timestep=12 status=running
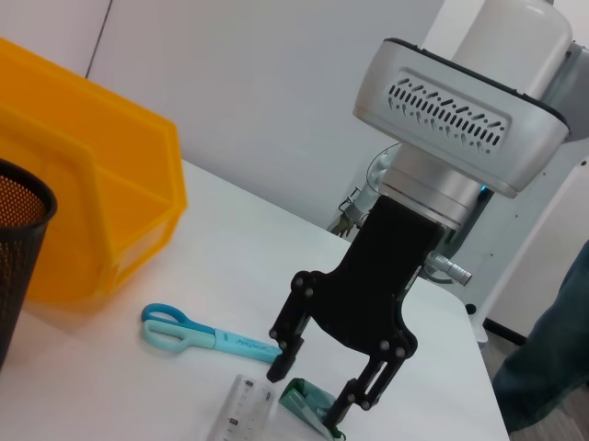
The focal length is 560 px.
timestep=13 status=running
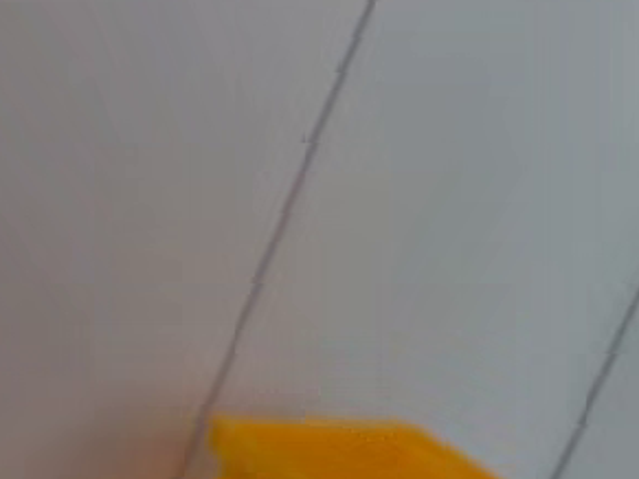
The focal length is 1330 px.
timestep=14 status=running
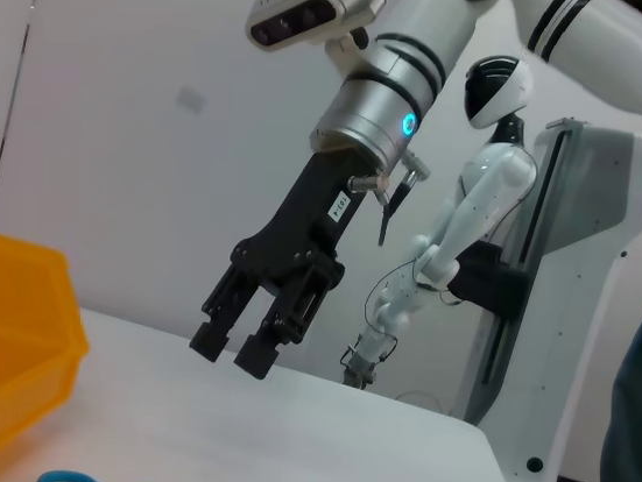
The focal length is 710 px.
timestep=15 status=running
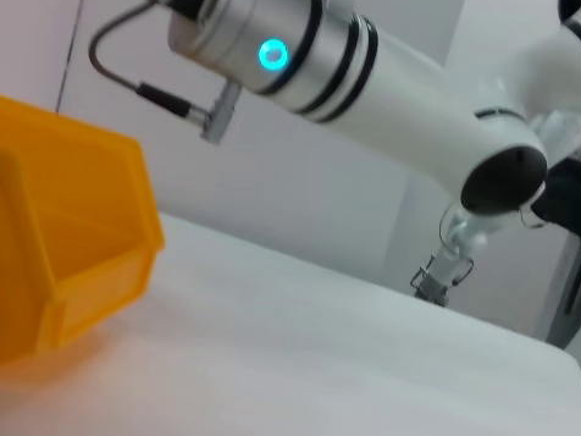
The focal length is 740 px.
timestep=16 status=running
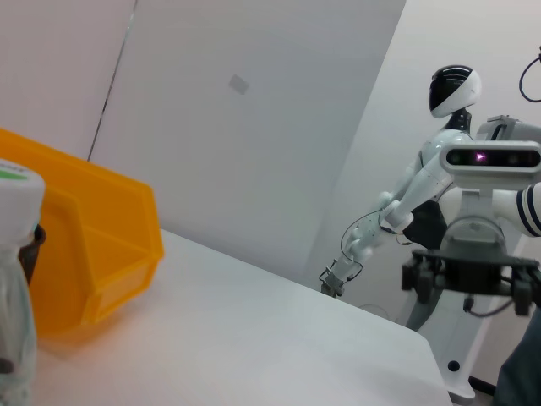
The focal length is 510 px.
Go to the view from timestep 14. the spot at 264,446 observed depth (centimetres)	55.3
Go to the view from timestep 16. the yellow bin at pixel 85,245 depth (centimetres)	37.4
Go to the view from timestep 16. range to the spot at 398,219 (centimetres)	186.0
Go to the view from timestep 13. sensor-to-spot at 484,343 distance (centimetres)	75.7
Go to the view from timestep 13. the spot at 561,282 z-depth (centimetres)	79.9
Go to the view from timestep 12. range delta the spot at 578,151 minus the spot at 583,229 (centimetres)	-82.3
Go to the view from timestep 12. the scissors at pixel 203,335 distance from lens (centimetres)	40.8
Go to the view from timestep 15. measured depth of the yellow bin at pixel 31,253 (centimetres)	35.6
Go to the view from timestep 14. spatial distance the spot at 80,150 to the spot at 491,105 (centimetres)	144.7
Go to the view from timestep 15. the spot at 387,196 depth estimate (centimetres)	80.1
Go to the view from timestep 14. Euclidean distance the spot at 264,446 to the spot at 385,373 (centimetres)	189.6
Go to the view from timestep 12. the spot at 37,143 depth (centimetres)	32.5
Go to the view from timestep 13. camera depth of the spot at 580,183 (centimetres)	76.1
